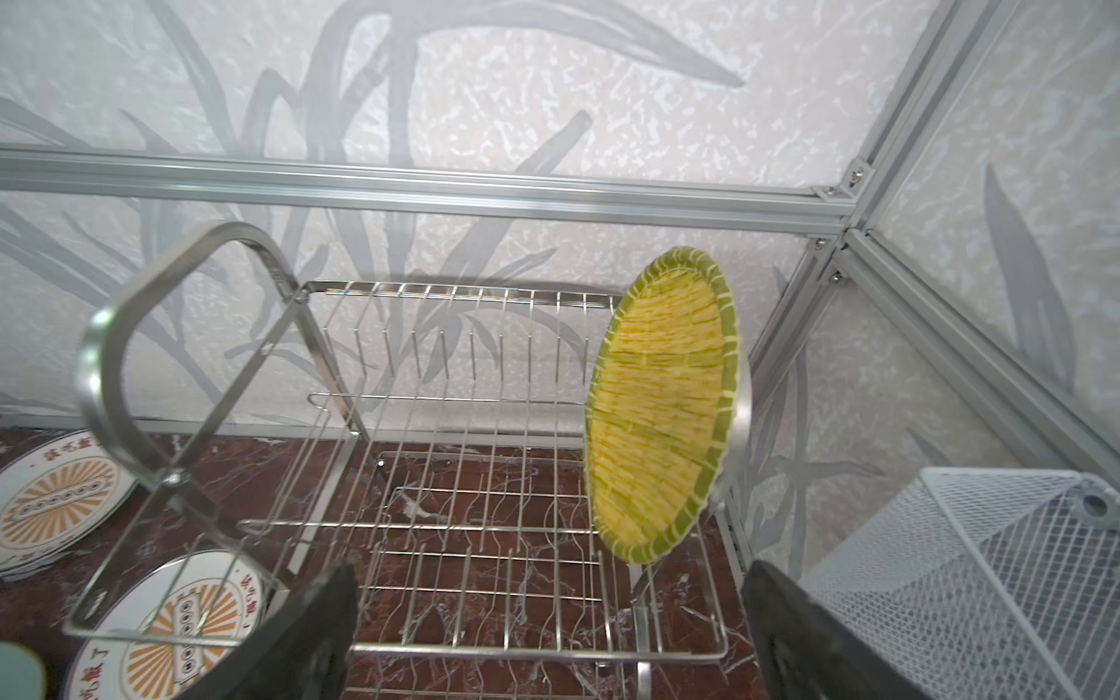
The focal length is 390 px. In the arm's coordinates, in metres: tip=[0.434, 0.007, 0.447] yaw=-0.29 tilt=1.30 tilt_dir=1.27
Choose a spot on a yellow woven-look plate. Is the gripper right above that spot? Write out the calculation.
Yellow woven-look plate: pixel (663, 401)
Spot straight below the gripper: below the image
Offset right in the image ≈ 0.076 m
Offset up in the image ≈ 0.128 m
Image right, in the arm's axes = (cos(yaw), sin(yaw)) = (cos(-0.29), sin(-0.29)) = (0.958, -0.286)
Image up, in the arm's axes = (-sin(yaw), cos(yaw)) = (0.286, 0.958)
Move = offset right × image right + offset up × image up = 0.076 × (0.958, -0.286) + 0.128 × (0.286, 0.958) = (0.109, 0.101) m
Target = tip + move = (0.434, 0.007) + (0.109, 0.101) = (0.543, 0.108) m
Distance to move = √(0.109² + 0.101²) = 0.149 m
Lined up (within 0.02 m)? 0.149 ≥ 0.02, so no
